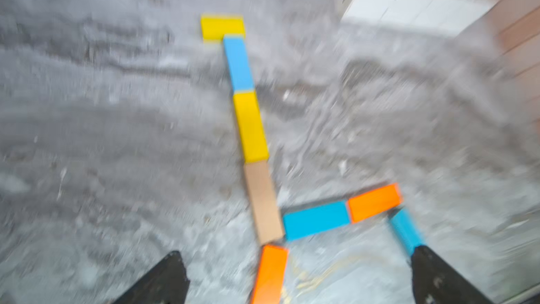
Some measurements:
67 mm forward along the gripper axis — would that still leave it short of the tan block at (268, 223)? Yes.
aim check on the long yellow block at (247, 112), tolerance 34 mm No.
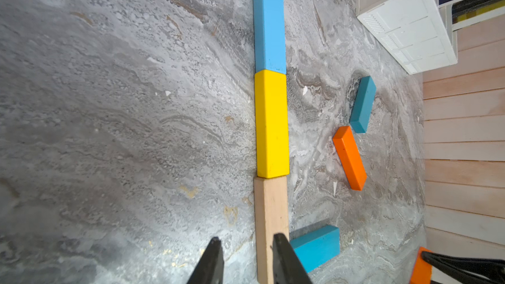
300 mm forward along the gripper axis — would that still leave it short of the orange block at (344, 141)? No.
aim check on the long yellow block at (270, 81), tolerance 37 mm No.
